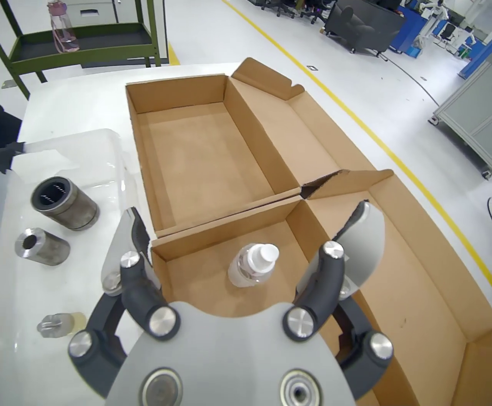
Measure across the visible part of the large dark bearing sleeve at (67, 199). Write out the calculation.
Real span ≈ 5.3 cm
Edge pixels: (55, 221), (76, 185)
Apparent span = √((76 − 55)² + (221 − 185)²) = 42 px
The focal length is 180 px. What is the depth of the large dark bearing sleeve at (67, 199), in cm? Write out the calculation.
Distance = focal length × real span ÷ apparent span = 180 × 5.3 ÷ 42 = 22.7 cm
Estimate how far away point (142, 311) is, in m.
0.065
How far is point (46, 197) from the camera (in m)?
0.224
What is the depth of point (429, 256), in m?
0.295
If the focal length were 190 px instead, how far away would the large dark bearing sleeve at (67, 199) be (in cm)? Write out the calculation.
Distance = focal length × real span ÷ apparent span = 190 × 5.3 ÷ 42 = 24.0 cm
